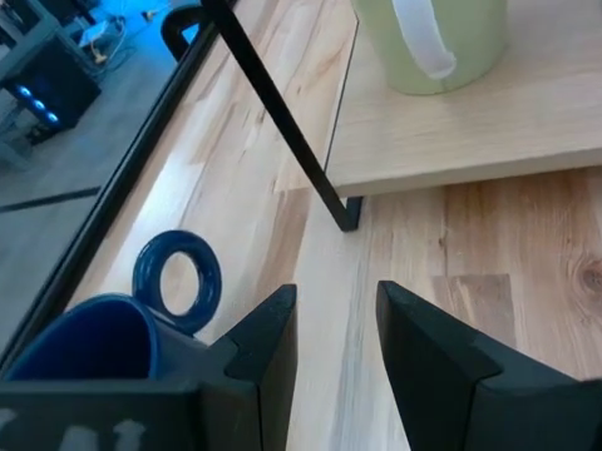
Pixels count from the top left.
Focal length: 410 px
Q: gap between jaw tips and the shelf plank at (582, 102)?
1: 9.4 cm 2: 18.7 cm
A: 2
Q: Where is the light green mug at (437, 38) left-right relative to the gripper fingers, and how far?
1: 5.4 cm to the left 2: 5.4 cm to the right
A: 2
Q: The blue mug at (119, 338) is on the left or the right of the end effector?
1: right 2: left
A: 2
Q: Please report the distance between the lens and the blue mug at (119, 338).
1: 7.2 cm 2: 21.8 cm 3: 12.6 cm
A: 2
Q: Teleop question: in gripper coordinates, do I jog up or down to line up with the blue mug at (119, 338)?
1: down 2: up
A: 1
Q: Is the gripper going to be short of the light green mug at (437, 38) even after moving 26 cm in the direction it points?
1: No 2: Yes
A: 1
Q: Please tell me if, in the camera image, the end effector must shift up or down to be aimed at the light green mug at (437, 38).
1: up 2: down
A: 1
